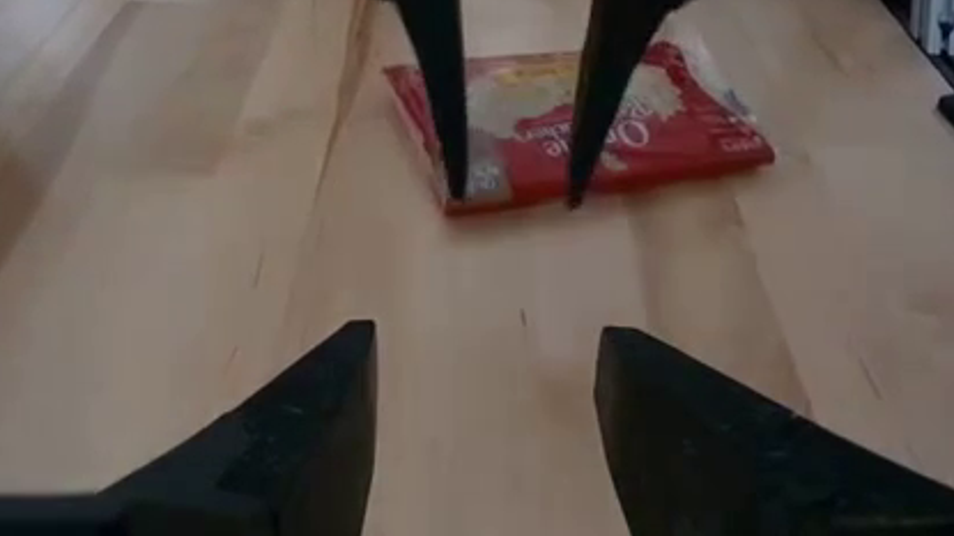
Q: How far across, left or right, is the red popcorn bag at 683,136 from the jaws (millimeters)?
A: right by 106 millimeters
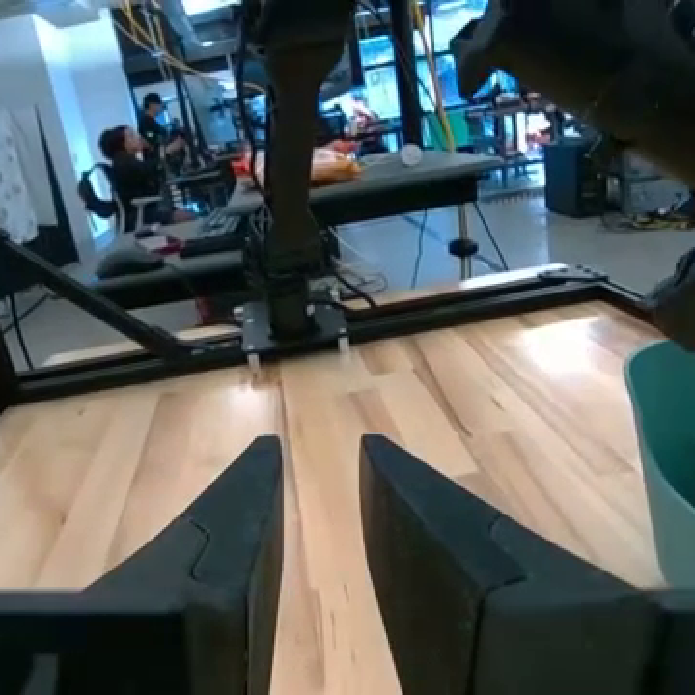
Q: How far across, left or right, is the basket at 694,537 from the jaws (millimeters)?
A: right by 179 millimeters
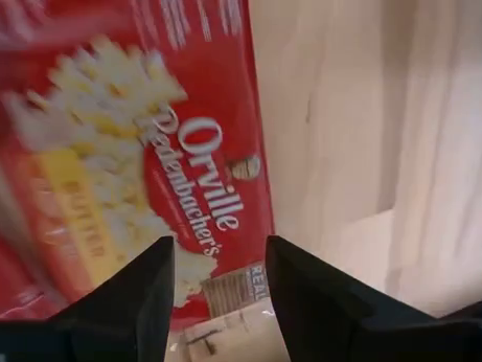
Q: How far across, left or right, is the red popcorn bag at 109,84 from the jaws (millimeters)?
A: left by 41 millimeters
